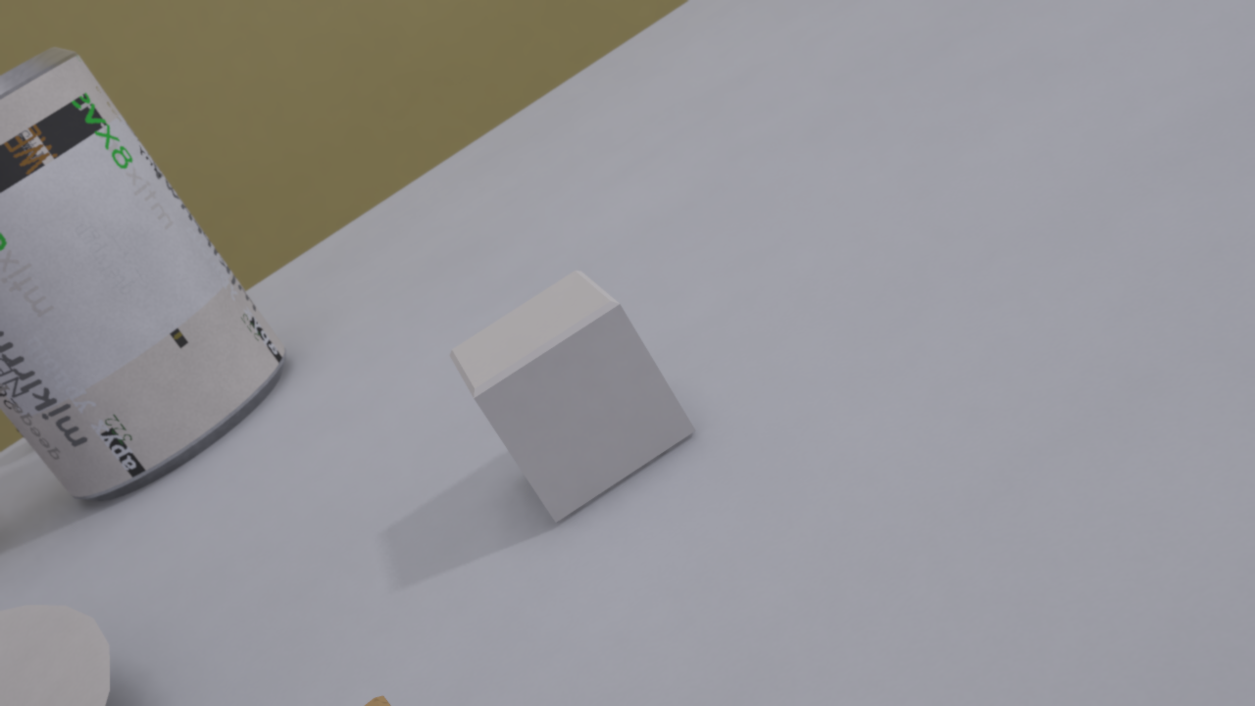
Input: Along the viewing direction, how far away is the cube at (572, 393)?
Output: 9.2 inches
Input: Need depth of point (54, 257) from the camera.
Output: 14.5 inches
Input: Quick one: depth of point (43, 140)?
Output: 14.4 inches
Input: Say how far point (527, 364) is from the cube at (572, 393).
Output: 0.4 inches
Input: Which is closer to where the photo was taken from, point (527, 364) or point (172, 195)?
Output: point (527, 364)
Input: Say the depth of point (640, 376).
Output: 9.3 inches
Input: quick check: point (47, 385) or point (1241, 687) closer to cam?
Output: point (1241, 687)
